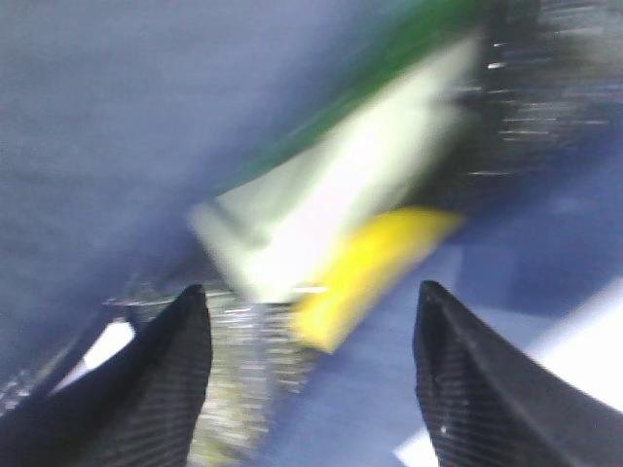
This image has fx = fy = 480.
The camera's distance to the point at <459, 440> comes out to 90 mm.
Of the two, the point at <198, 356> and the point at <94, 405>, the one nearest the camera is the point at <94, 405>.
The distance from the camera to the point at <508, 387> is 75 mm.
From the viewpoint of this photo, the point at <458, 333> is 93 mm away.
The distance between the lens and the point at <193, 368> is 104 mm.
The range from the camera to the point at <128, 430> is 71 mm.
